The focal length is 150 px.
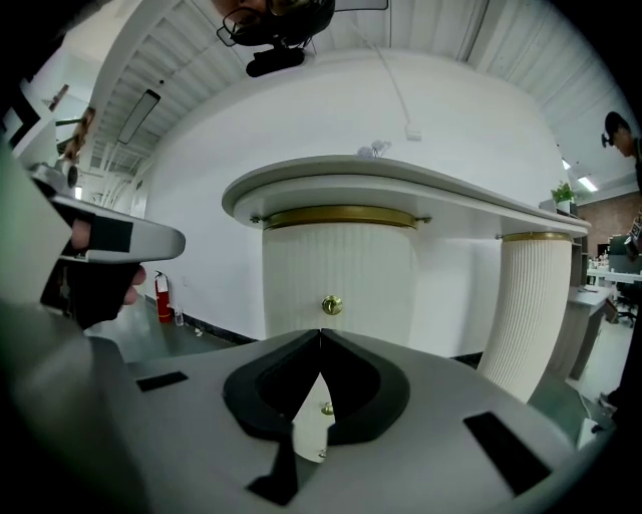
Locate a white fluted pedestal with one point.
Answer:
(340, 272)

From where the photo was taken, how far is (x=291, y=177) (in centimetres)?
15.8

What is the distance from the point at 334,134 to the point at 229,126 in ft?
3.253

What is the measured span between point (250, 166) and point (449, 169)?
121.5 centimetres

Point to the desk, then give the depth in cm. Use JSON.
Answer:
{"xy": [401, 182], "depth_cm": 15.2}

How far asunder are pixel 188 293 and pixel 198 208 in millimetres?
725

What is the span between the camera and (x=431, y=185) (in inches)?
6.00

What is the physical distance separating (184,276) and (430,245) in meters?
1.781

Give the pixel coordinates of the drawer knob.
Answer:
(331, 304)

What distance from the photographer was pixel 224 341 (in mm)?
886

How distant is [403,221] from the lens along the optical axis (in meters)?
0.227

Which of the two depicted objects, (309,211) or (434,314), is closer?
(309,211)

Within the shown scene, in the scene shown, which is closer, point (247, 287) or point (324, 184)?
point (324, 184)

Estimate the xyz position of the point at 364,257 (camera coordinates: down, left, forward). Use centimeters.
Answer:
(0.6, -6.2, 21.1)

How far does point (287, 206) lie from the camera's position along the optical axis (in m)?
0.212

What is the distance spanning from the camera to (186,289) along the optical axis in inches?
40.85

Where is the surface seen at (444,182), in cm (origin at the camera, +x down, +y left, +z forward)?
(-8.6, -14.9, 14.3)

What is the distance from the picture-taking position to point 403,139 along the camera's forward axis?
668 mm

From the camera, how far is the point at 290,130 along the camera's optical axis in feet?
2.717
